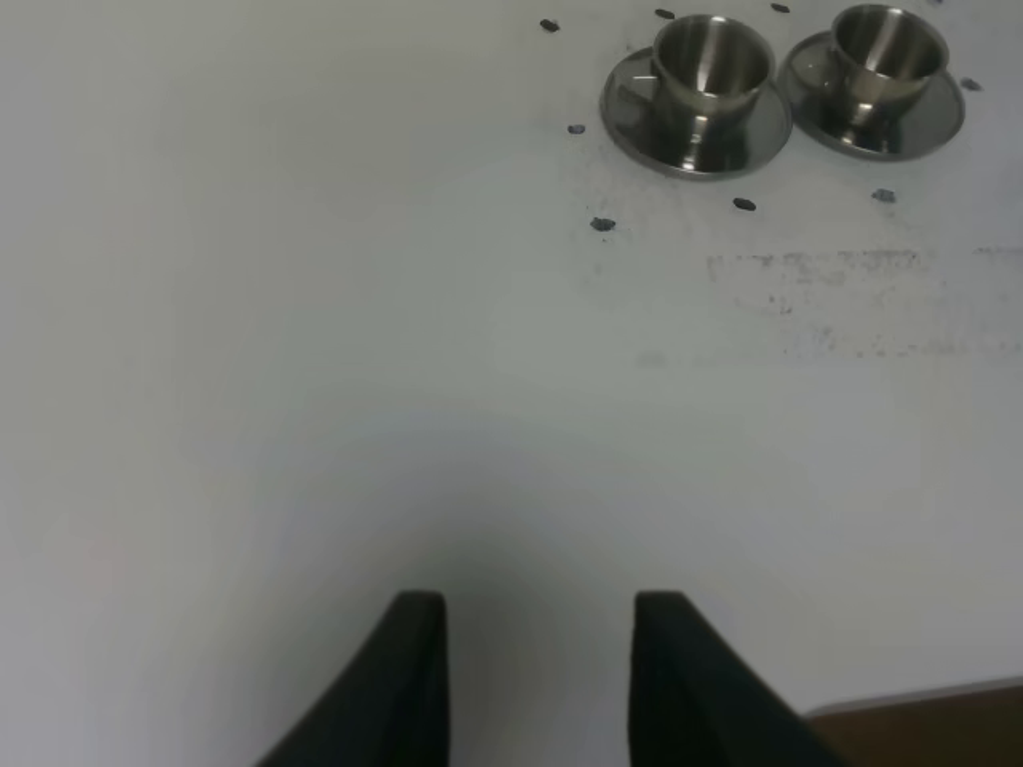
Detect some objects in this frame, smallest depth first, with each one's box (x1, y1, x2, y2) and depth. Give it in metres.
1. stainless steel saucer: [601, 48, 793, 179], 0.489 m
2. stainless steel cup: [652, 14, 774, 142], 0.489 m
3. stainless steel cup: [828, 5, 948, 128], 0.496 m
4. stainless steel saucer: [780, 32, 965, 161], 0.513 m

